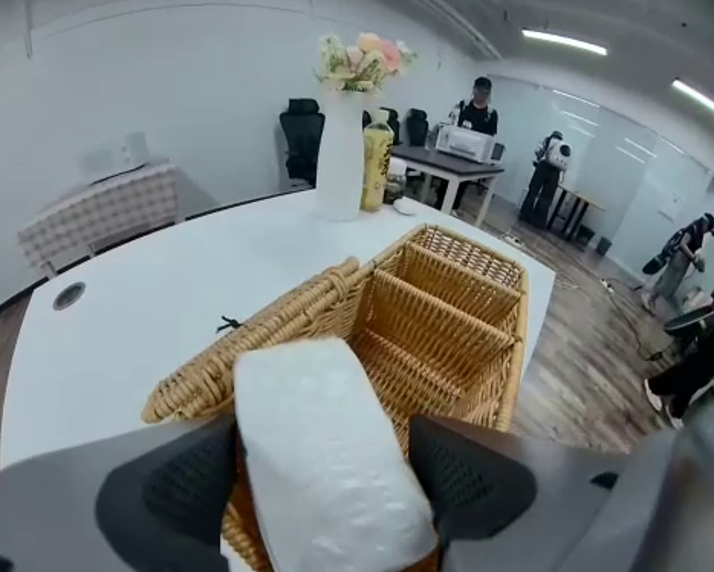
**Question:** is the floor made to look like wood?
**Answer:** yes, it looks like wood

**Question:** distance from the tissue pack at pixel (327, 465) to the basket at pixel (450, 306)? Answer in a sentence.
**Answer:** Between the tissue pack at pixel (327, 465) and the basket at pixel (450, 306), the distance is 134 mm.

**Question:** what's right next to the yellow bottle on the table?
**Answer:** a white vase with flowers in it is next to the yellow bottle.

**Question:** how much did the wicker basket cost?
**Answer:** can't tell from the photo

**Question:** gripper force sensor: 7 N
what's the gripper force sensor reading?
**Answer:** 7 N

